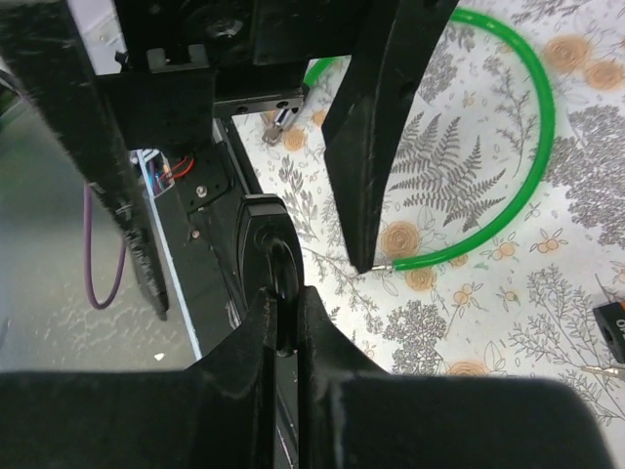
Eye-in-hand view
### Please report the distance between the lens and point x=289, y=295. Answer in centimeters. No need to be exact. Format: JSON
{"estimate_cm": 13}

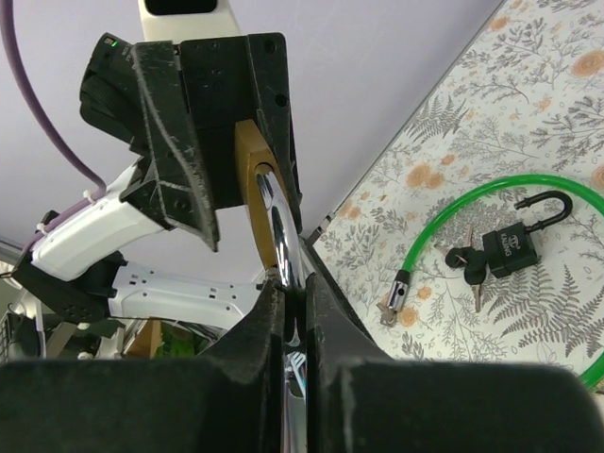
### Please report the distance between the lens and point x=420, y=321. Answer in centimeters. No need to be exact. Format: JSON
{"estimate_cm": 54}

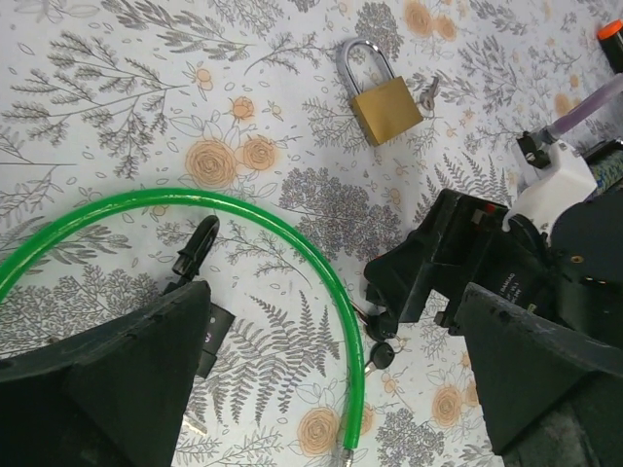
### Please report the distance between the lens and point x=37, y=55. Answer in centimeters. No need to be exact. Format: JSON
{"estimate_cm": 29}

